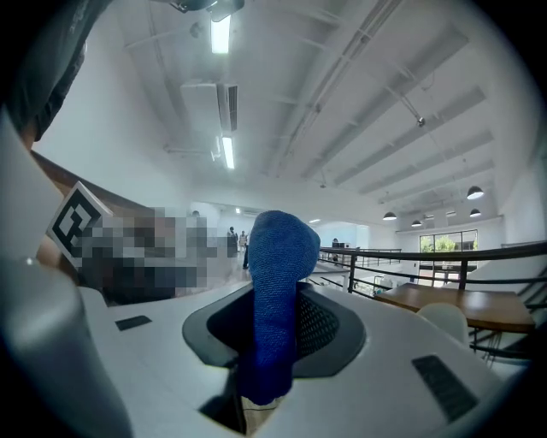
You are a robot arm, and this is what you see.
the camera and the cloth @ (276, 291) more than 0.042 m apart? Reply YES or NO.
YES.
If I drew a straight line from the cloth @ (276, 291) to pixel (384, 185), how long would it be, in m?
5.64
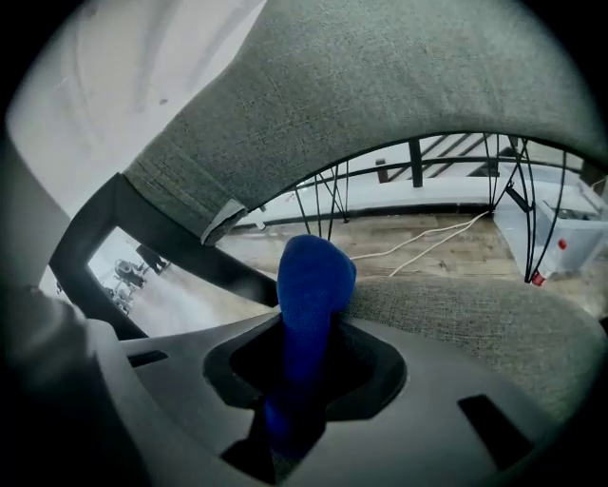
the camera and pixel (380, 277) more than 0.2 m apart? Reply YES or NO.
NO.
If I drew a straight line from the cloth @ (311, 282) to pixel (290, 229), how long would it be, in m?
1.09
